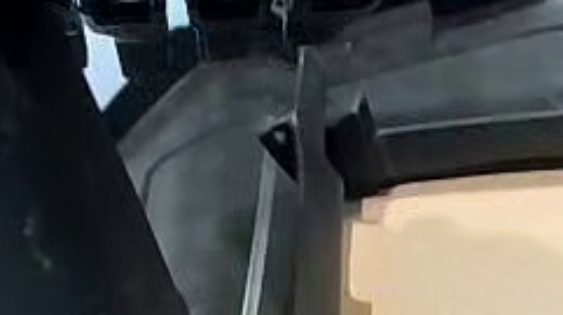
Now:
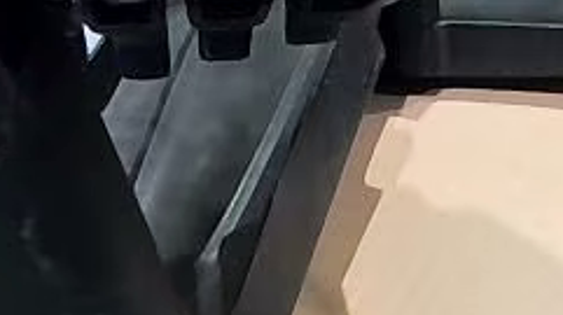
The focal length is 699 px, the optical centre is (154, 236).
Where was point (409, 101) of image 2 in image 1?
[366, 204]
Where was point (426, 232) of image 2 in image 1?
out of view
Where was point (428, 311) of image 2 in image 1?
out of view
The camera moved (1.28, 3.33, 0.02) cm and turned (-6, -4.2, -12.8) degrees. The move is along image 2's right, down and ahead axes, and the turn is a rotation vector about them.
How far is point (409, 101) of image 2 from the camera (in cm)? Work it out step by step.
Match in image 1: (366, 204)
Lens distortion: small
Corrected for the turn = (366, 204) rotated by (6, 4.2, 12.8) degrees = (435, 184)
Disparity in y = 184 - 101 = 83 px
Pixels from centre = 184 - 236 = -52 px
Depth = (focal length * move down - pixels from centre * move ahead) / disparity = (699 * 3.33 - (-52) * 0.02) / 83 = (2327.67 - (-1.04)) / 83 = 2328.71 / 83 = 28.1 cm
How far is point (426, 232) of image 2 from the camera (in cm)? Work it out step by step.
Match in image 1: out of view, so can't triangulate
Depth by eye: about 23.3 cm
